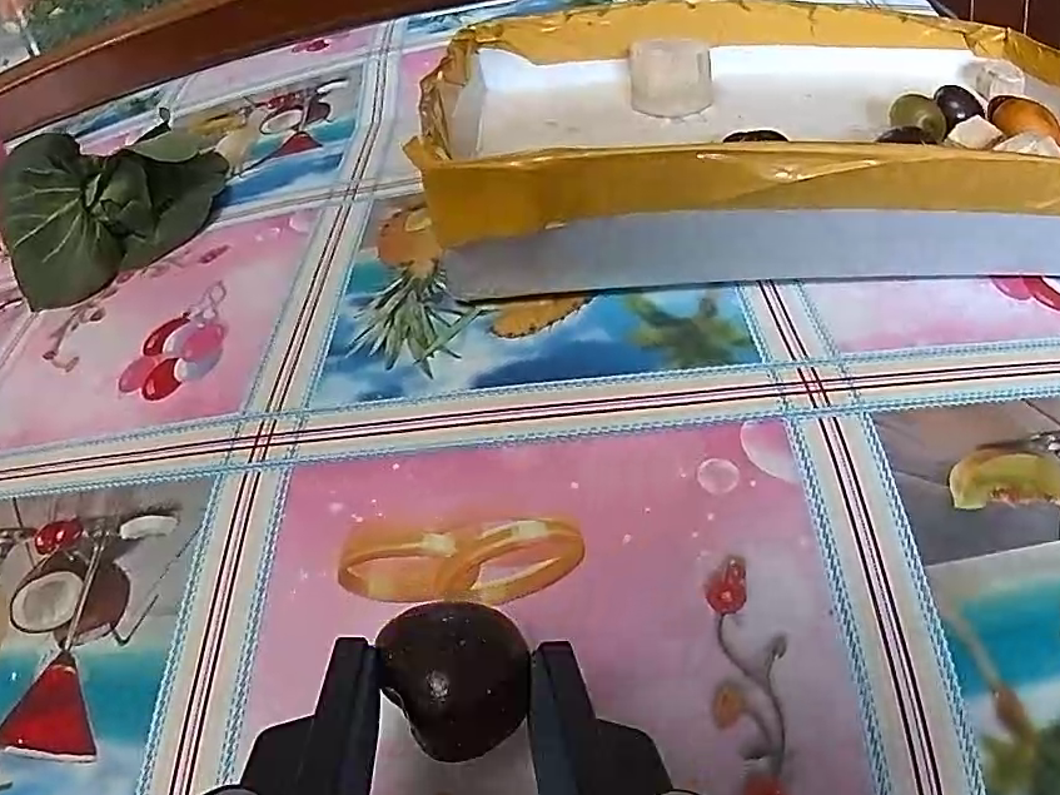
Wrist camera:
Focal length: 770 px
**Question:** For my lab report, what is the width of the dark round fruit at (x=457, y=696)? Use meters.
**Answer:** about 0.024 m

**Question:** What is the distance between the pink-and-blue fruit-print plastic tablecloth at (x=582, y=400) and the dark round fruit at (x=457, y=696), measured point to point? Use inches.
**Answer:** about 3.8 in

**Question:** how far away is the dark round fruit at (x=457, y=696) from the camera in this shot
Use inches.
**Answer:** about 4.7 in

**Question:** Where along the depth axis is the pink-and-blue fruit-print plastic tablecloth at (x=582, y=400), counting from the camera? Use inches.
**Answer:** about 7.7 in

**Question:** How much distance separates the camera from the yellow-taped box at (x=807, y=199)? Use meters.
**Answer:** about 0.184 m

